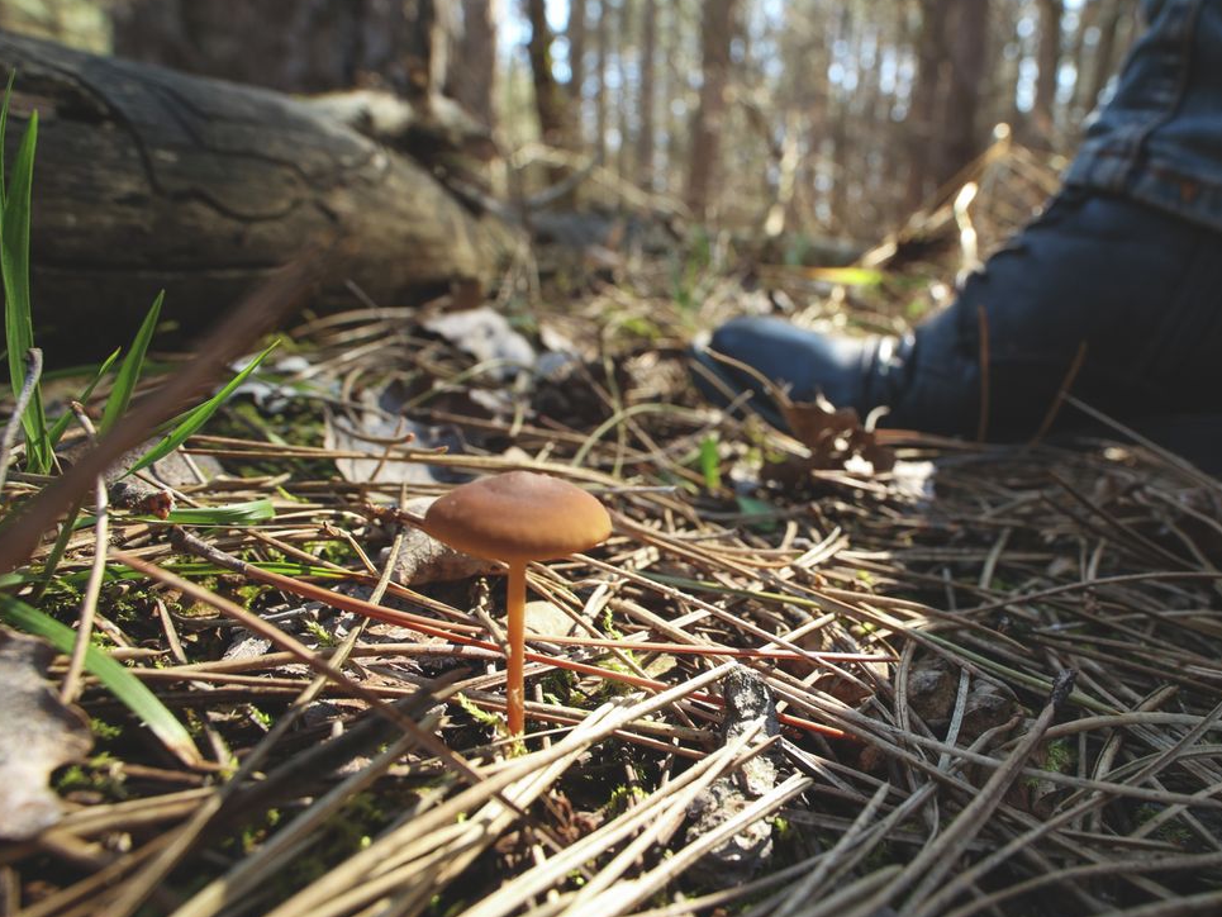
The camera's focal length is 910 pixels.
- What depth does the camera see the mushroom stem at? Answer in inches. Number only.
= 6.7
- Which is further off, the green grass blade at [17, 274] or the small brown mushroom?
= green grass blade
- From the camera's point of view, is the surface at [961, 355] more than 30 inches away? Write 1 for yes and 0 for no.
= 0
